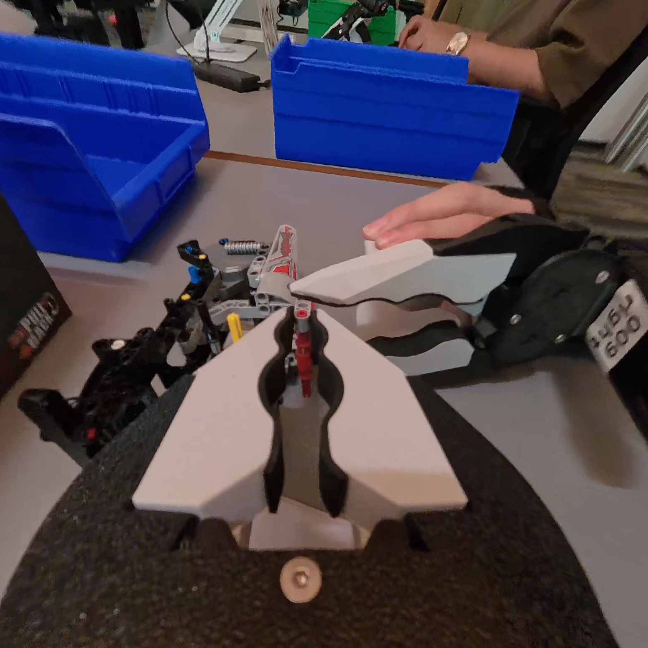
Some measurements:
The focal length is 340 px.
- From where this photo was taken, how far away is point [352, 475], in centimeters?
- 6.8 centimetres
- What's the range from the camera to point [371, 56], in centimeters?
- 54.3 centimetres
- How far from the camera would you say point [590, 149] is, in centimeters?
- 347.5 centimetres
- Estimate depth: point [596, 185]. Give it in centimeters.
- 280.4 centimetres
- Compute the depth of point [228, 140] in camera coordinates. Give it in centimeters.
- 49.1 centimetres
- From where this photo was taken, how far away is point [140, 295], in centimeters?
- 24.9 centimetres
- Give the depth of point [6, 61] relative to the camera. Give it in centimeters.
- 34.8 centimetres
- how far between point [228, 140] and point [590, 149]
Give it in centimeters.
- 418.2 centimetres
